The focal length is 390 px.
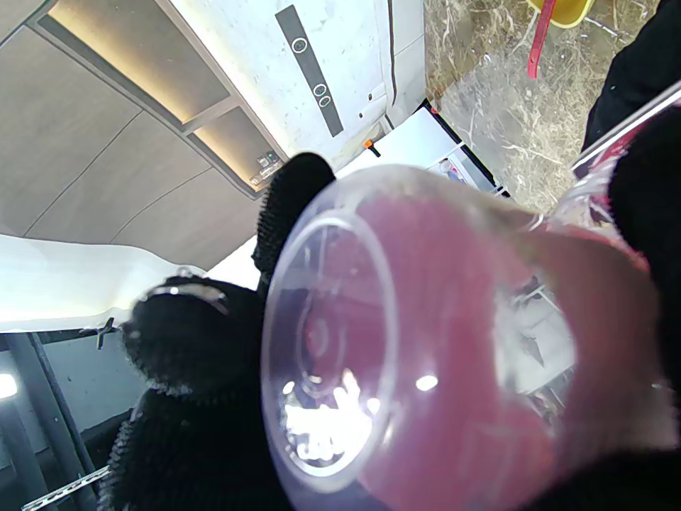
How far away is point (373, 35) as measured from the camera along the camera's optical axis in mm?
763

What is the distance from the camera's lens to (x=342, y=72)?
81.1 cm

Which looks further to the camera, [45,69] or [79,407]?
[79,407]

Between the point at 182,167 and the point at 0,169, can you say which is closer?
the point at 0,169

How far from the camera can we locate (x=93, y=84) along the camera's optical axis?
1.933ft

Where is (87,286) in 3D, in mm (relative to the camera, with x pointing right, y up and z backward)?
(-548, -67, -878)

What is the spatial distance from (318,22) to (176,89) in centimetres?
27.1

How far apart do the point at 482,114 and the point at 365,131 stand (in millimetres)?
336

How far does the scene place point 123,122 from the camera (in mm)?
669

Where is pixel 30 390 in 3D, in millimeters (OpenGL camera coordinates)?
(-1787, -782, -2340)

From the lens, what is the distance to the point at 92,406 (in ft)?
8.527

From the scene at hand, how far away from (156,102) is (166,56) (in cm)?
8.7

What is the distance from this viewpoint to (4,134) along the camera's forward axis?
23.00 inches

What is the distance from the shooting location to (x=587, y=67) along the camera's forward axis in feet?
1.441

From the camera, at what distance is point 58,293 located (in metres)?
0.821

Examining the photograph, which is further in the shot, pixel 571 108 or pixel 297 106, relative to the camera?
pixel 297 106

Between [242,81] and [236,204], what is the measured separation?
377mm

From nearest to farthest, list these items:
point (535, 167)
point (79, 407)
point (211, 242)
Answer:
point (535, 167), point (211, 242), point (79, 407)

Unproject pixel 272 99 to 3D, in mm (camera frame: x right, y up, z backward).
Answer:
(-133, 310, -780)

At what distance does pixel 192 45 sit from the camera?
2.014 feet

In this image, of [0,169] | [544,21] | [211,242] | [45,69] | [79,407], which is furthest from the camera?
[79,407]

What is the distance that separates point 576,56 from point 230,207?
81.6 centimetres

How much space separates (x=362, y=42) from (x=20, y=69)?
551mm
